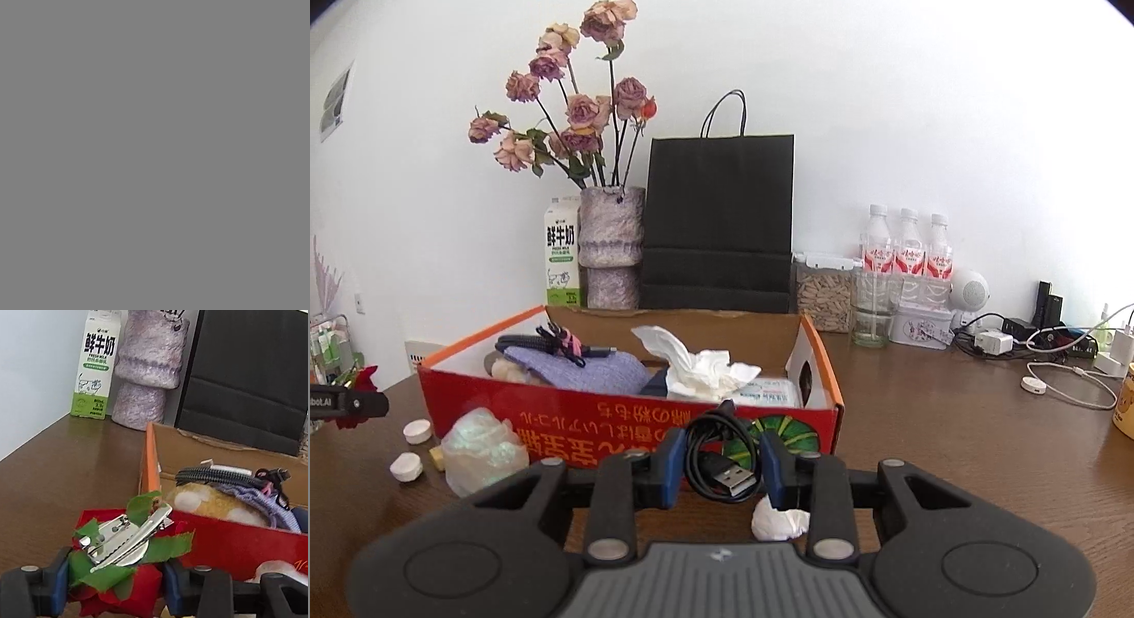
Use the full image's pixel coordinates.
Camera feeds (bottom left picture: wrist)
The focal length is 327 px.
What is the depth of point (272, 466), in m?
0.417
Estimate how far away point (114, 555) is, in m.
0.122
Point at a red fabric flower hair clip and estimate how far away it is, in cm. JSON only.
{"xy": [120, 553], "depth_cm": 12.2}
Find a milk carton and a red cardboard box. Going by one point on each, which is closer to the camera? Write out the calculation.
Milk carton: at (94, 366), depth: about 63.4 cm
Red cardboard box: at (295, 557), depth: about 20.8 cm
Comparison: 20.8 < 63.4
Answer: red cardboard box
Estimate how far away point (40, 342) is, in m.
0.725
